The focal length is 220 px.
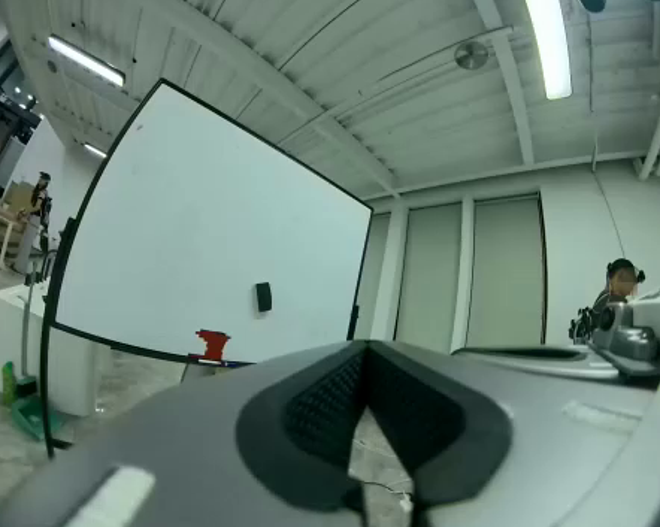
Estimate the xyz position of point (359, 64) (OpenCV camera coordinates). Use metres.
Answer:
(0.151, -1.365, 1.198)

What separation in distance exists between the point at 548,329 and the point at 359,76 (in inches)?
94.02

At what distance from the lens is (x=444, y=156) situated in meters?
1.798

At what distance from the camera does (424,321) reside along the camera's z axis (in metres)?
2.039

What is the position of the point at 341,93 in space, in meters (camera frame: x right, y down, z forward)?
(0.045, -1.336, 1.485)

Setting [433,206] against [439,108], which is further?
[433,206]

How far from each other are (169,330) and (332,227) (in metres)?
0.685

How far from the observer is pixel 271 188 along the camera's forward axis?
0.779 m

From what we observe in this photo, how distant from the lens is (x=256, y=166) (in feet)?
2.420

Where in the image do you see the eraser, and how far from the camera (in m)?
[263, 297], 0.771 m

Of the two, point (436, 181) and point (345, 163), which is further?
point (345, 163)

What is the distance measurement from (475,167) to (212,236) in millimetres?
2177

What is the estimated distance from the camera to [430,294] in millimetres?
2048

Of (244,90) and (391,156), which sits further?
(391,156)

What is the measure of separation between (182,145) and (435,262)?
2144 mm

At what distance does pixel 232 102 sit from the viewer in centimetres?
176.7

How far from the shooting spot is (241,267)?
734 mm

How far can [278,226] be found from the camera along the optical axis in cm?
80.7
